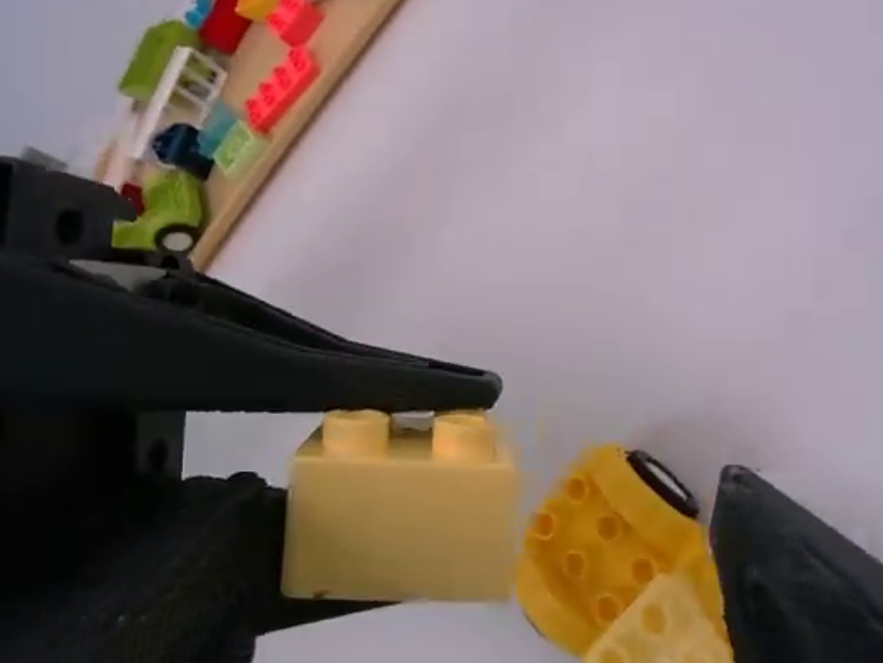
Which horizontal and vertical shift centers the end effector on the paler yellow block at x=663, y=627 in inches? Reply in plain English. About 1.8 inches to the right and 3.4 inches down.
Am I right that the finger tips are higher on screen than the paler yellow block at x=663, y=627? Yes.
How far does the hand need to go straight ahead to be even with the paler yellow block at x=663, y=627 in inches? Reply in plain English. About 1.7 inches, forward only.
